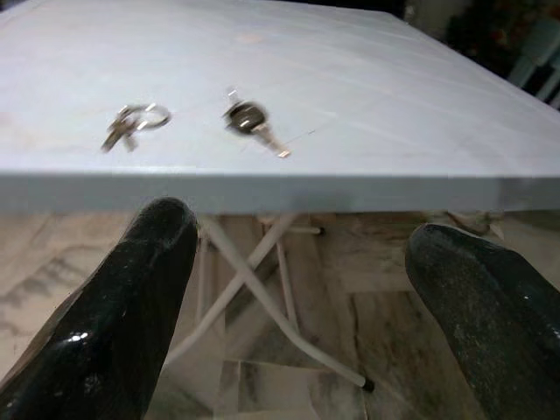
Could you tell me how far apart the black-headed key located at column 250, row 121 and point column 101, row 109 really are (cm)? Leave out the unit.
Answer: 14.6
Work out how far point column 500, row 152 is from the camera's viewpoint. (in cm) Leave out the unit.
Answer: 35.3
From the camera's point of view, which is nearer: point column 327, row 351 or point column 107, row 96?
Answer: point column 107, row 96
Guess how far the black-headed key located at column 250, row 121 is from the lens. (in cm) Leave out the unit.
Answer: 32.6
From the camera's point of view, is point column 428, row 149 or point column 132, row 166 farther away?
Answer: point column 428, row 149
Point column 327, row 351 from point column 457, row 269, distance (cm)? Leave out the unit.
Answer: 94.1
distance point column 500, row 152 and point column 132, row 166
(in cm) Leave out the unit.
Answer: 34.1
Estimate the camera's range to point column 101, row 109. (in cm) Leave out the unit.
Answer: 34.1
